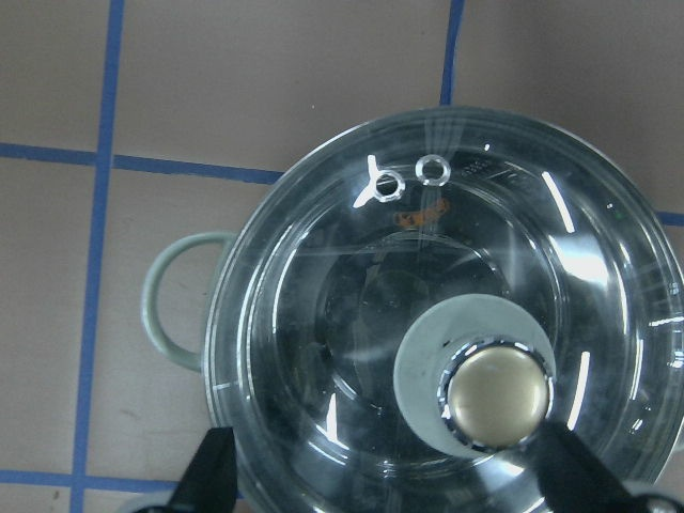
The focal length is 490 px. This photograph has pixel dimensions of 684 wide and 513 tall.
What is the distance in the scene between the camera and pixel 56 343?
358 millimetres

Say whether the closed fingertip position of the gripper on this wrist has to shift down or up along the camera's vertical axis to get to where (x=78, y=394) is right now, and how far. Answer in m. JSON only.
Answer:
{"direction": "down", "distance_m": 0.044}

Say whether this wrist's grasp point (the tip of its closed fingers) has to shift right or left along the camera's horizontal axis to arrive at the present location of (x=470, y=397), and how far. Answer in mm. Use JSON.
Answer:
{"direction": "right", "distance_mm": 32}

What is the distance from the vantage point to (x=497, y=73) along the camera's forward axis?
367 mm

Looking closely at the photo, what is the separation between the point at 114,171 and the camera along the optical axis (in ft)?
1.164

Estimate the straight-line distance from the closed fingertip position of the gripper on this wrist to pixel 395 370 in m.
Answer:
0.042

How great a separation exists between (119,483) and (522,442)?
1.035ft

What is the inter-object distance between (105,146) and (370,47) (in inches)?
8.03

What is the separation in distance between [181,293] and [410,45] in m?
0.248

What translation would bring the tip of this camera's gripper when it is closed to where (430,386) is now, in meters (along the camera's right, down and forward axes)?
(0.020, -0.008, 0.029)

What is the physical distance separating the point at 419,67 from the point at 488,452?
0.279 metres

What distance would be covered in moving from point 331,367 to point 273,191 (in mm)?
131

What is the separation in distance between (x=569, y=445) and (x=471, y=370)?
5.0 cm

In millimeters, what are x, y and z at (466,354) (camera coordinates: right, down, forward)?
(43, 35, 176)

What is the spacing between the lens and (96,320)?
0.359 meters

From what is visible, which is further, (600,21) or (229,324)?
(600,21)

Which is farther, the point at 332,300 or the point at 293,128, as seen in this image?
the point at 293,128

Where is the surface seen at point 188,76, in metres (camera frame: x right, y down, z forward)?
(-0.113, -0.129, 0.354)

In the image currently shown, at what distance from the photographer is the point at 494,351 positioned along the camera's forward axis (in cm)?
17.5

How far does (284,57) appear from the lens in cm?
35.7

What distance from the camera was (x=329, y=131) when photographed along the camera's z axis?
14.27 inches

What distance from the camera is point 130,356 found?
36.2 centimetres

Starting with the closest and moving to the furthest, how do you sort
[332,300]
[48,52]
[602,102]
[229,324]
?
[229,324], [332,300], [48,52], [602,102]

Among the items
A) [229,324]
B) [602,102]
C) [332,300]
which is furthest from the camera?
[602,102]

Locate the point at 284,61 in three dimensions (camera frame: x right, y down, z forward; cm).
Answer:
(-4.5, -14.0, 35.8)

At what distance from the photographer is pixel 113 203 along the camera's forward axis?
356mm

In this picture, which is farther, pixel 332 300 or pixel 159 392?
pixel 159 392
